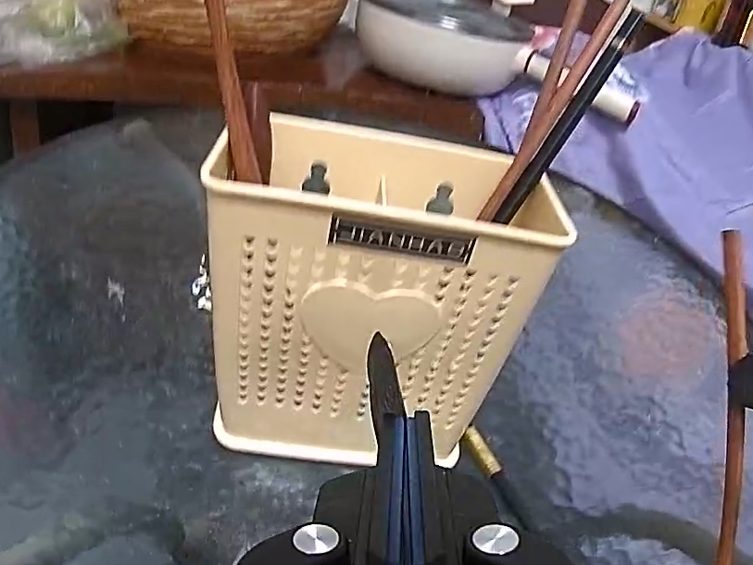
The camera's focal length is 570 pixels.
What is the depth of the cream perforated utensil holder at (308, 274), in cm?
22.6
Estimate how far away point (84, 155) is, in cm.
48.0
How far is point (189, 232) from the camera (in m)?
0.422
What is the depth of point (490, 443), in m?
0.322
